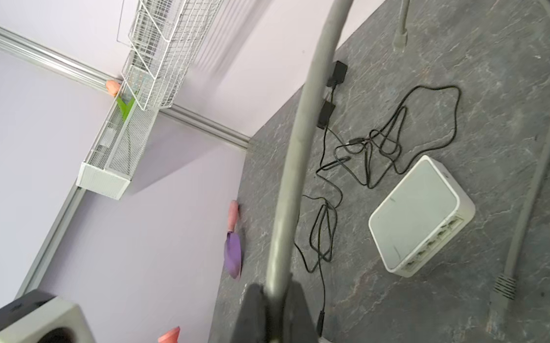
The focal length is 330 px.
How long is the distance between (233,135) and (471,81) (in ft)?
2.527

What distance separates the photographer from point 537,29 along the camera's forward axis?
0.298 metres

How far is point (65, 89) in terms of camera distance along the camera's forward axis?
851 millimetres

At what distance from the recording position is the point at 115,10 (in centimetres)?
69.0

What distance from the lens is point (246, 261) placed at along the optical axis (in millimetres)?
746

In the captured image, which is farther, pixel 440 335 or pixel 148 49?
pixel 148 49

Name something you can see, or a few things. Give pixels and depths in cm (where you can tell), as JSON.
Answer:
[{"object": "white switch", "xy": [422, 213], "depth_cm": 33.6}, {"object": "grey cable", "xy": [305, 115]}]

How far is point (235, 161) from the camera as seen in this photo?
1.039 m

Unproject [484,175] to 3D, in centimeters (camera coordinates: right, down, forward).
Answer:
(19.4, 0.1, 31.3)

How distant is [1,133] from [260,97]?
617 millimetres

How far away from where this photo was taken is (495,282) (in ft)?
0.923

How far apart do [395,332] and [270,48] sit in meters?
0.571

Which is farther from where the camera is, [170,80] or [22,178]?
[22,178]

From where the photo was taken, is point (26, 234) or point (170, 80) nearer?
point (170, 80)

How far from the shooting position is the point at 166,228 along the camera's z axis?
87.4 centimetres

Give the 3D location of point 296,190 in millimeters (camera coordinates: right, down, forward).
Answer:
(6, 4, 89)

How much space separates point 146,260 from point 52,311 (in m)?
0.704

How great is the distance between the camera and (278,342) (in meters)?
0.079
